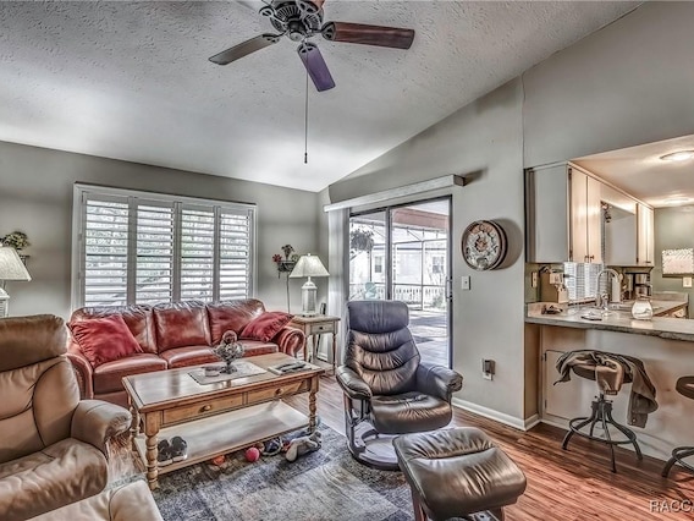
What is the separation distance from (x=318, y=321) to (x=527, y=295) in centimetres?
248

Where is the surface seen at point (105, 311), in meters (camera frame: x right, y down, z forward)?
(-2.47, 0.52, 3.80)

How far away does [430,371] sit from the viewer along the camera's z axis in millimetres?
2941

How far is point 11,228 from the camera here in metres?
3.60

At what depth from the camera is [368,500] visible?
7.22 ft

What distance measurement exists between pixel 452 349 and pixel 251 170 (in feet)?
11.0

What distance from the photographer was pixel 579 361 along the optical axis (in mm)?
2821

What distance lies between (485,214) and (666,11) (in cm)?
188

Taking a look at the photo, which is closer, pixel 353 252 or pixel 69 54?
pixel 69 54

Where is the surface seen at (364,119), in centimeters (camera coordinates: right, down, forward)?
(19, -146, 384)

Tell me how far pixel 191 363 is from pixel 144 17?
288cm

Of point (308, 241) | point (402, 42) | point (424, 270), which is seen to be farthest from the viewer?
point (308, 241)

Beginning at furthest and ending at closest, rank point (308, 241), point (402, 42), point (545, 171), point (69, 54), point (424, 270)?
point (308, 241)
point (424, 270)
point (545, 171)
point (69, 54)
point (402, 42)

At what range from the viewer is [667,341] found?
2.76m

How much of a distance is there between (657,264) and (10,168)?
7464mm

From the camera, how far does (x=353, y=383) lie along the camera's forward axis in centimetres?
261

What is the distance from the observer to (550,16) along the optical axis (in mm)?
2718

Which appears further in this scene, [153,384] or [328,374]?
[328,374]

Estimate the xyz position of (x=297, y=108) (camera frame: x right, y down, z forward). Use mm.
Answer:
(-473, -1458, 3547)

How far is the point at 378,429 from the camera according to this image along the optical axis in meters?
2.50

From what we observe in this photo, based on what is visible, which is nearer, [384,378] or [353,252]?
[384,378]

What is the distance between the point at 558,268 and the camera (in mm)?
3583

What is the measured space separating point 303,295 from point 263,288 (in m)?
0.65
